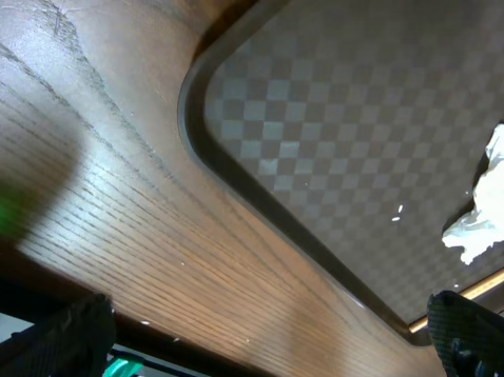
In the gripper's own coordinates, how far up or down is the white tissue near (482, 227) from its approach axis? Down 8.3 centimeters
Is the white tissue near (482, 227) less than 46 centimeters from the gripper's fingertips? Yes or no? Yes
